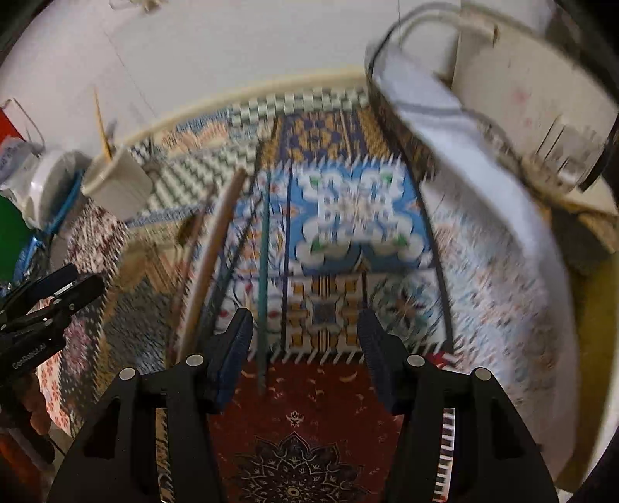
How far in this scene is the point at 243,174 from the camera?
27.5 cm

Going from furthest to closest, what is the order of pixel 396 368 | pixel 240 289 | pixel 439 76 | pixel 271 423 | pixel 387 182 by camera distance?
1. pixel 439 76
2. pixel 387 182
3. pixel 240 289
4. pixel 271 423
5. pixel 396 368

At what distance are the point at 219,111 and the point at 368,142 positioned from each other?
255 millimetres

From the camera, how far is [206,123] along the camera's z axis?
1.097 ft

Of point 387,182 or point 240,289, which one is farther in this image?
point 387,182

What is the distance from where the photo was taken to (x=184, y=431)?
45 mm

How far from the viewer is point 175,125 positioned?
1.130ft

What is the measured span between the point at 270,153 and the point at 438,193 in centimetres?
20.7

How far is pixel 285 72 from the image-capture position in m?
0.296

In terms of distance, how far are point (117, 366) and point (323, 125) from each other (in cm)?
40.9

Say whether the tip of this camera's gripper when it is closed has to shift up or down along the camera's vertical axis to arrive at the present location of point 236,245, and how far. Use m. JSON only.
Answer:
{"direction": "up", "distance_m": 0.046}

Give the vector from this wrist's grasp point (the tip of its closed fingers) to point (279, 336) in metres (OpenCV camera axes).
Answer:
(-0.021, 0.029, 0.059)

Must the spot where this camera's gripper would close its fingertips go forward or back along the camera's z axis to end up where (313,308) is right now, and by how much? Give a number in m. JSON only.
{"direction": "forward", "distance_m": 0.063}

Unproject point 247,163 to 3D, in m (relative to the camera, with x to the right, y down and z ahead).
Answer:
(-0.071, -0.117, 0.283)

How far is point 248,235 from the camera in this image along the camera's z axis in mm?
234

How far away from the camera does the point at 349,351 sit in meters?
0.172

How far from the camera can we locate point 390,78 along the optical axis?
0.231 m

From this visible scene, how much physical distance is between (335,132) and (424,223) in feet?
0.559

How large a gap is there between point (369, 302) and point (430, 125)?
231 mm

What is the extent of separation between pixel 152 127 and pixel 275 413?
494 millimetres

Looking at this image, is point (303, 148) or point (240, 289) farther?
point (303, 148)

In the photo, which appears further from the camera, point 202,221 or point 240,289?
point 202,221

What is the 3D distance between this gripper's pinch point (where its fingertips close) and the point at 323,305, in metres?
0.065

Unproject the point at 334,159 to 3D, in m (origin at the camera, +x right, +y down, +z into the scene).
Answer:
(0.036, -0.110, 0.259)

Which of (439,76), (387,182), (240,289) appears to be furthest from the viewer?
(439,76)

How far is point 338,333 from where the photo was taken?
0.591 feet

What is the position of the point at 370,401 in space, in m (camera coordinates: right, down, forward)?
(0.052, 0.111, 0.152)
